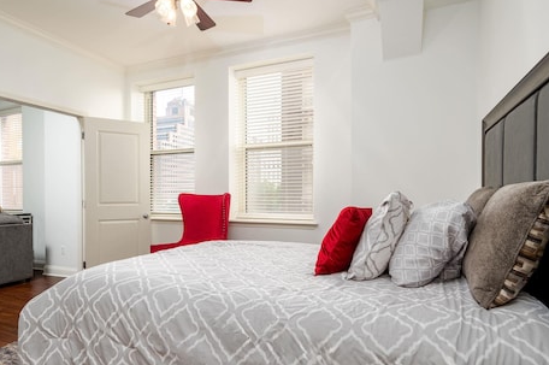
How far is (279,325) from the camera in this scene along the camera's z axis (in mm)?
1107

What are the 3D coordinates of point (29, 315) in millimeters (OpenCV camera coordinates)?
(-1096, 593, 1504)

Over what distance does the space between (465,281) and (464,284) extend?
6 cm

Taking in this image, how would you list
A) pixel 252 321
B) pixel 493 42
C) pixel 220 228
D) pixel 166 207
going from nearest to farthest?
pixel 252 321 → pixel 493 42 → pixel 220 228 → pixel 166 207

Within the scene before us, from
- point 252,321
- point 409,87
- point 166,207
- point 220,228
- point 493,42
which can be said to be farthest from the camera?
point 166,207

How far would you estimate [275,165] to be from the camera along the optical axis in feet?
13.1

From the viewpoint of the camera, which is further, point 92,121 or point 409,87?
point 92,121

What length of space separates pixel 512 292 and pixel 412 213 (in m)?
0.61

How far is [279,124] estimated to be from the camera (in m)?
3.96

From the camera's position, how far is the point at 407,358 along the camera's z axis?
94 cm

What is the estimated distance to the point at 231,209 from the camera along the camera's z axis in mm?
4011

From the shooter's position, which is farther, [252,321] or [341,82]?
[341,82]

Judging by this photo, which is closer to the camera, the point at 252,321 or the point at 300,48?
the point at 252,321

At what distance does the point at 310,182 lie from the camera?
3794 millimetres

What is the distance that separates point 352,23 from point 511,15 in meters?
1.56

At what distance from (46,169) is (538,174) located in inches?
218

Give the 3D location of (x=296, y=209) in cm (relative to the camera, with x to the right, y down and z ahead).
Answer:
(24, 29, 382)

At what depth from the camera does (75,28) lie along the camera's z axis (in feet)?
11.8

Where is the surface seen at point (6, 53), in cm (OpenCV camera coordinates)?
(-256, -123, 333)

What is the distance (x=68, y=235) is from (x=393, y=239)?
4616 millimetres

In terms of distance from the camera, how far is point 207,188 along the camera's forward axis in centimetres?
416

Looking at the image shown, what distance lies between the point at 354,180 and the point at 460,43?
138 centimetres

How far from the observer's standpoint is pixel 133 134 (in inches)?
173
